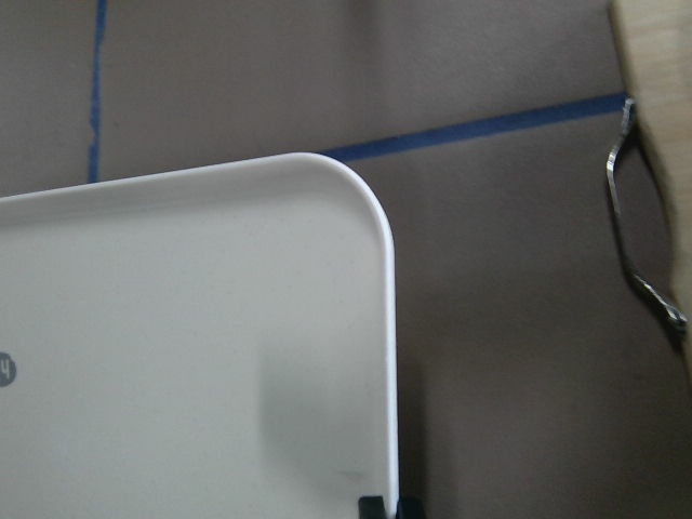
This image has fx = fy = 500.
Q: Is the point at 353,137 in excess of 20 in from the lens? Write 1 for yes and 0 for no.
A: 0
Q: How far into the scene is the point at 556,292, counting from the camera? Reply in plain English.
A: The camera is 10.9 in from the point at 556,292.
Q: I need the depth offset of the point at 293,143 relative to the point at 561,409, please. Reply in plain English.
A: Something like 3.5 in.
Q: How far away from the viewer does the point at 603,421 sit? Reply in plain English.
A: Roughly 10.2 in.
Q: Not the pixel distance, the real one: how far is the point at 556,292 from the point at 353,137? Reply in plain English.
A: I'd say 6.4 in.
